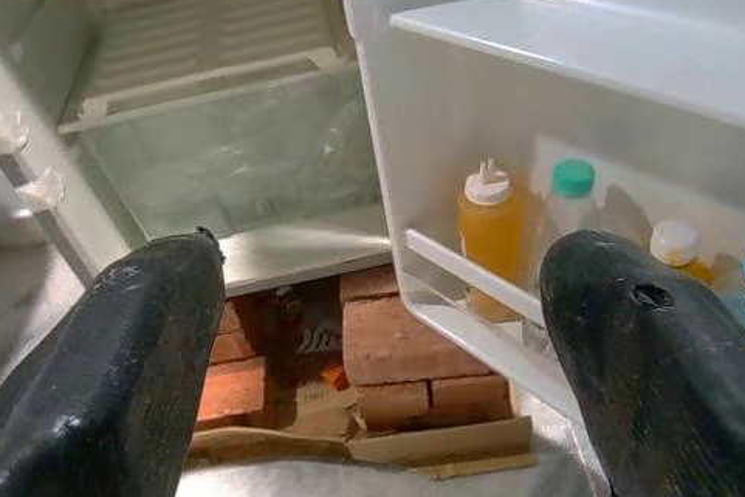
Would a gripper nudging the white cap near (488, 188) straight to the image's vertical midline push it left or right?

left

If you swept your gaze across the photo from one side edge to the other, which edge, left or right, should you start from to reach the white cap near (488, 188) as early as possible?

right

